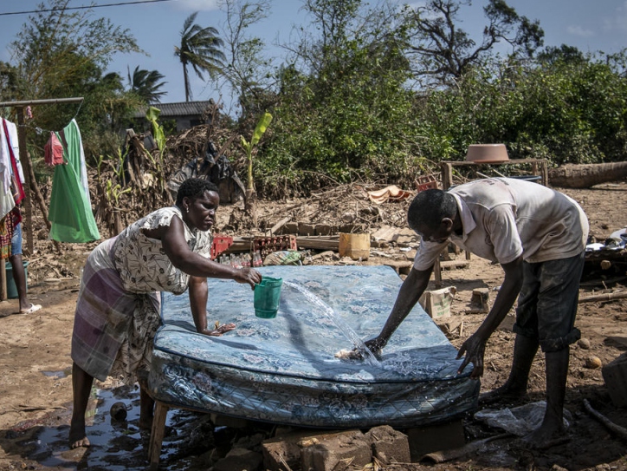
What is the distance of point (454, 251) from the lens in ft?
29.9

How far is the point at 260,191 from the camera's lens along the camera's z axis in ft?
46.2

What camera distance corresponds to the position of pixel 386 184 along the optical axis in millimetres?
13569

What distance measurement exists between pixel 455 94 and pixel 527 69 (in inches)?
78.1

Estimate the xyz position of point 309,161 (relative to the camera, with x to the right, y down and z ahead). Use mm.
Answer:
(-90, -1611, 14608)

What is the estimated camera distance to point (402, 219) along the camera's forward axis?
11.2 meters

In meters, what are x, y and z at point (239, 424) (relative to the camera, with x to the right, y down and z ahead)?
(-0.38, 0.97, 3.42)

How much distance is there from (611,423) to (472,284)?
4.22m

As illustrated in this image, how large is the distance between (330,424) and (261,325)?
3.00 ft

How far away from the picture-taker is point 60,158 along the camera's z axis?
7488 mm

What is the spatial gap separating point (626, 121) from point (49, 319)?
14.9 m

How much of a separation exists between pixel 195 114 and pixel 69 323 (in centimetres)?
2716

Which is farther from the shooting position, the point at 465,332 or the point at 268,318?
the point at 465,332

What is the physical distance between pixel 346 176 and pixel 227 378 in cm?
1097

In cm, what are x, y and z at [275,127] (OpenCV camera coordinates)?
(-89, -255, 1570)

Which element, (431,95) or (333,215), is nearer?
(333,215)

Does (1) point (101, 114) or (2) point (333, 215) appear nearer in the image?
(2) point (333, 215)

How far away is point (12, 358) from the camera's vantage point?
17.8 ft

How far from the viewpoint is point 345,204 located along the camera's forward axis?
1149 centimetres

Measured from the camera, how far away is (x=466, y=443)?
3449mm

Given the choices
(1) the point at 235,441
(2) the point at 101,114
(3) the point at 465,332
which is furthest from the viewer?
(2) the point at 101,114

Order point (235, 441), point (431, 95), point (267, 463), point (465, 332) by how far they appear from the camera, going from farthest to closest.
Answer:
point (431, 95) → point (465, 332) → point (235, 441) → point (267, 463)

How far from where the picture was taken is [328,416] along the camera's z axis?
3.18 metres
